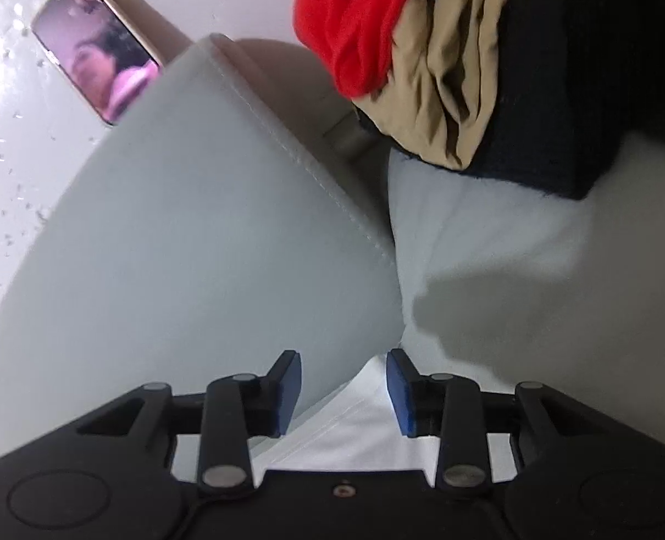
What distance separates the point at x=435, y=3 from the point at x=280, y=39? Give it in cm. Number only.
22.6
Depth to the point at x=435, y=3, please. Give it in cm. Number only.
12.1
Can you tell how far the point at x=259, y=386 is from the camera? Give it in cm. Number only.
10.1
